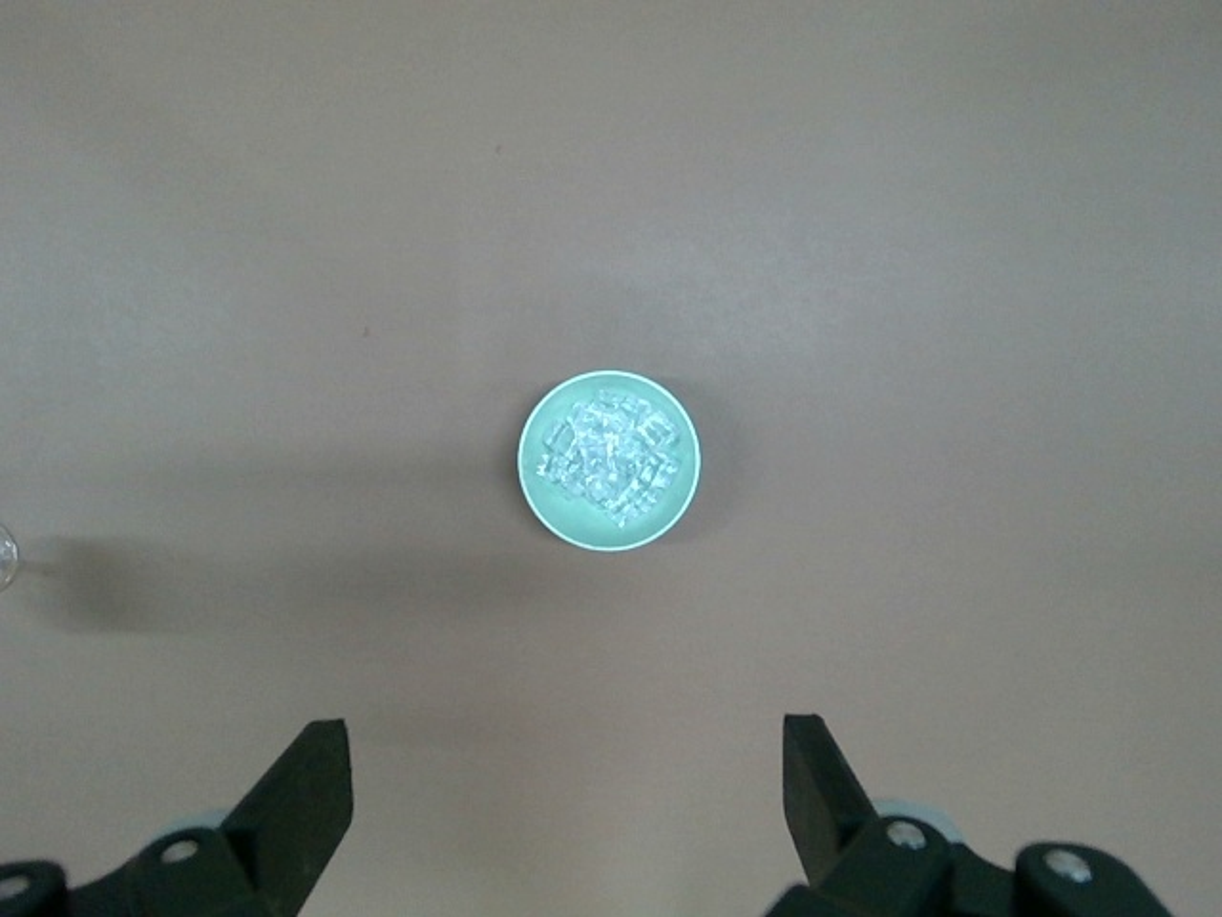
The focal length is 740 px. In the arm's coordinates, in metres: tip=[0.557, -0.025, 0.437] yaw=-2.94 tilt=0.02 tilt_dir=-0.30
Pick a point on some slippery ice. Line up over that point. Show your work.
Slippery ice: at (606, 455)
Where the gripper would land: (604, 480)
Error right in the picture ~ 0.002 m
Error up in the picture ~ 0.019 m
Picture right, in the arm's axes = (cos(yaw), sin(yaw)) = (cos(-2.94), sin(-2.94)) = (-0.980, -0.200)
Picture up, in the arm's axes = (-sin(yaw), cos(yaw)) = (0.200, -0.980)
Move = error right * picture right + error up * picture up = 0.002 * (-0.980, -0.200) + 0.019 * (0.200, -0.980) = (0.002, -0.019) m
Target = tip + move = (0.557, -0.025) + (0.002, -0.019) = (0.559, -0.044) m
Length of the move = sqrt(0.002**2 + (-0.019)**2) = 0.019 m
Lined up to begin with (within 0.02 m)? 0.019 < 0.02, so yes
